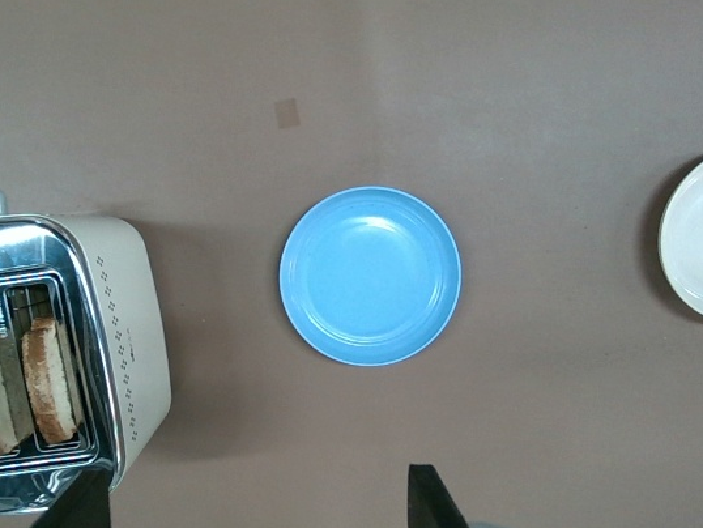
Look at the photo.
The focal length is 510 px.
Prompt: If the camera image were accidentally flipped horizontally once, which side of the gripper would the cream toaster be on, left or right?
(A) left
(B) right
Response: B

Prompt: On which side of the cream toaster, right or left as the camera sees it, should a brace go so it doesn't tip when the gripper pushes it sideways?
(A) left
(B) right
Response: A

